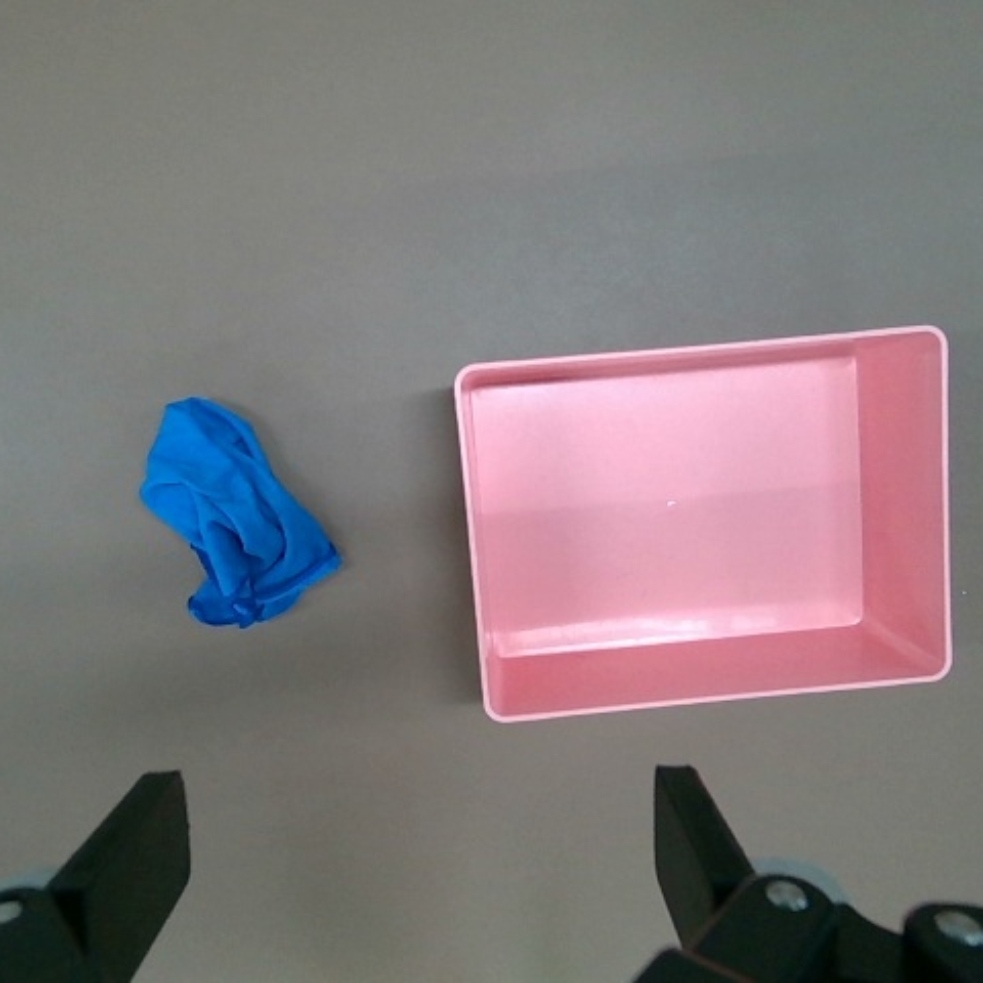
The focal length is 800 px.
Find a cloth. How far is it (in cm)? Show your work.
Location: (211, 490)
Edges: (159, 431), (283, 609)
Span in pixels = sqrt((283 - 159)^2 + (609 - 431)^2) = 217 px
Physical span ≈ 16.6 cm
Distance = focal length * physical span / span in pixels = 800 * 16.6 / 217 = 61.2 cm
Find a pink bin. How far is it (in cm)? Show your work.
Location: (707, 523)
Edges: (472, 544), (948, 503)
Span in pixels = sqrt((948 - 472)^2 + (544 - 503)^2) = 478 px
Physical span ≈ 33.8 cm
Distance = focal length * physical span / span in pixels = 800 * 33.8 / 478 = 56.6 cm
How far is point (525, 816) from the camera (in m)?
0.655
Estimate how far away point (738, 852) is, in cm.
11.8
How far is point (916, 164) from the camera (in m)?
0.591
